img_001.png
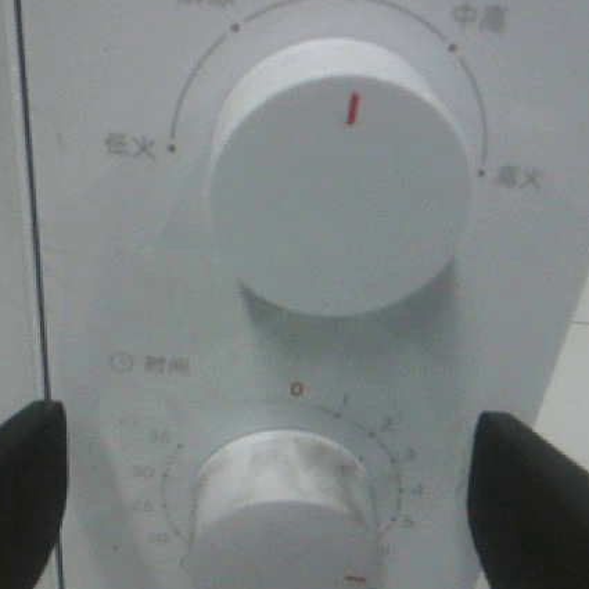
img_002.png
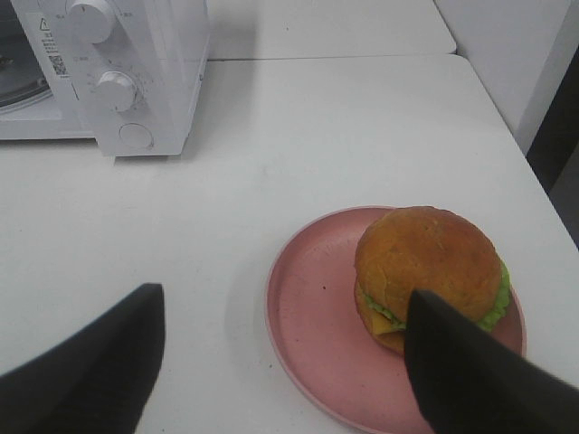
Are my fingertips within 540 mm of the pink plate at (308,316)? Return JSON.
{"value": true}
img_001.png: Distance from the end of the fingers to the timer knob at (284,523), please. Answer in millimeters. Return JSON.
{"value_mm": 13}
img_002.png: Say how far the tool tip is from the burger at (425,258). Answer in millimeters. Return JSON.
{"value_mm": 162}
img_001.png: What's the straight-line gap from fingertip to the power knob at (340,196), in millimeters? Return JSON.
{"value_mm": 50}
